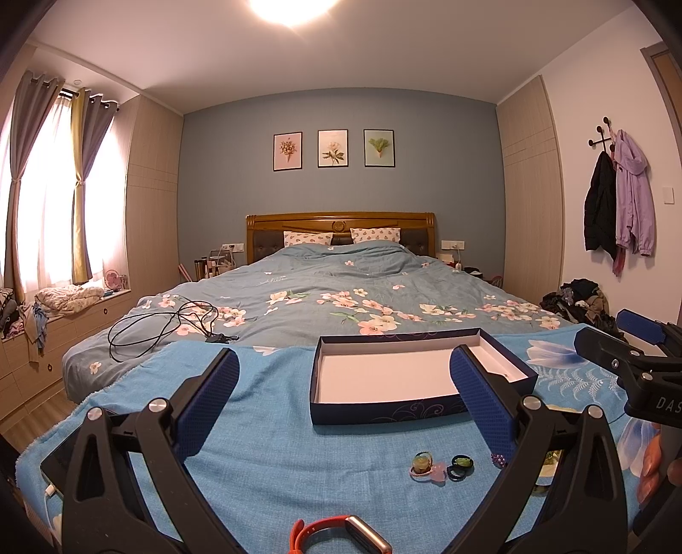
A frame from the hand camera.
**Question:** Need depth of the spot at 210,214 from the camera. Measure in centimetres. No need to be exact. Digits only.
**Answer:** 249

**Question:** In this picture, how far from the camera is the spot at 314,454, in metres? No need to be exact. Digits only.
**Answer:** 0.21

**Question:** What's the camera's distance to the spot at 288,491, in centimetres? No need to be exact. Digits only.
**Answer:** 16

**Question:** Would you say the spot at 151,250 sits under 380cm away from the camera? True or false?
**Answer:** true

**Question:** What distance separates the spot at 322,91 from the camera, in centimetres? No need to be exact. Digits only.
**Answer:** 223

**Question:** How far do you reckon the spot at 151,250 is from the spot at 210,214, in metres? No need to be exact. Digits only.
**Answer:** 0.74

